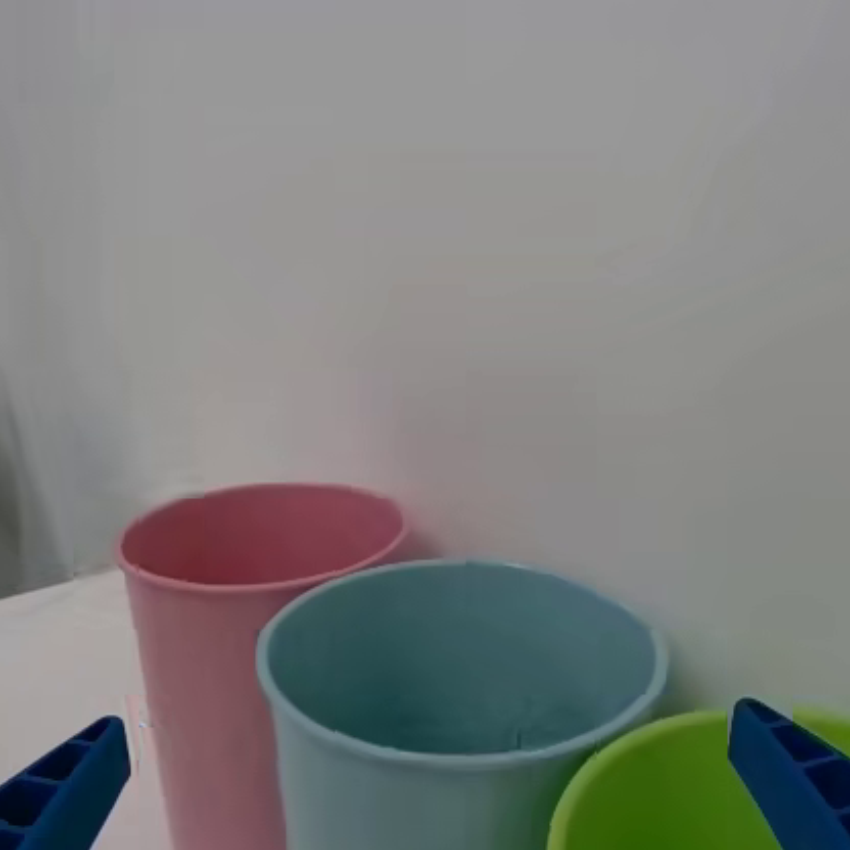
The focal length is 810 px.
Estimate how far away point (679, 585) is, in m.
0.351
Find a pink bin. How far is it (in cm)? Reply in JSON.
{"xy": [199, 591], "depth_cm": 38.1}
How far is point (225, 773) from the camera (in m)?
0.419
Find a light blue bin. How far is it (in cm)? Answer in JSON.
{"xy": [387, 705], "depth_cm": 40.9}
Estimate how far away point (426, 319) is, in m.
0.449
